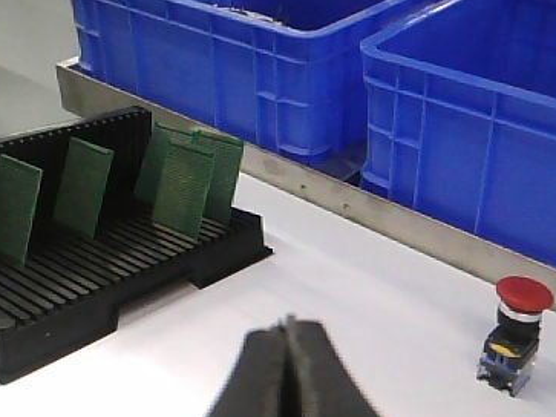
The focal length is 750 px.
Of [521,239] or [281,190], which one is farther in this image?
[281,190]

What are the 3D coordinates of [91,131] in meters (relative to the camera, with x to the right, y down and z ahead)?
(-0.172, -0.071, 0.690)

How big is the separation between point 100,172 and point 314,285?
206 mm

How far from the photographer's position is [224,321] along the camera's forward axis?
592 mm

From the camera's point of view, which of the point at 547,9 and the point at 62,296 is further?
the point at 547,9

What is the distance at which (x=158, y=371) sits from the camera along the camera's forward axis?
531mm

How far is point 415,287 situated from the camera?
0.661 metres

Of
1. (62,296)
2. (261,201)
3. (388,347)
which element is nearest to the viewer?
(62,296)

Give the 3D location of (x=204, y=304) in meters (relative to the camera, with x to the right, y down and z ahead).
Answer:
(-0.059, 0.077, 0.608)

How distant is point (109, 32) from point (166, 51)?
0.108 m

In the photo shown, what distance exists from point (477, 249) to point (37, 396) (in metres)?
0.388

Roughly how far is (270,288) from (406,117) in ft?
0.651

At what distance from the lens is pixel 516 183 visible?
2.082 ft

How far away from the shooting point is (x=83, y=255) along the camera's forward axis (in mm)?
600

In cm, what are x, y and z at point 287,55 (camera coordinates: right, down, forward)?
(0.9, -15.1, 74.1)

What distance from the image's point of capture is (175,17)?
82.7 centimetres

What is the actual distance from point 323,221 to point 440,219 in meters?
0.117

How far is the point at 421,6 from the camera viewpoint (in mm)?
830

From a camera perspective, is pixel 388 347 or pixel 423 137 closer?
pixel 388 347

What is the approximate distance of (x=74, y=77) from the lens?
1.017 m

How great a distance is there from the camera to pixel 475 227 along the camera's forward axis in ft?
2.239

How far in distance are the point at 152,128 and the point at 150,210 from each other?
0.108m

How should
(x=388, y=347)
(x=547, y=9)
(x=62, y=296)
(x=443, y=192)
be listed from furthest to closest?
(x=547, y=9), (x=443, y=192), (x=388, y=347), (x=62, y=296)
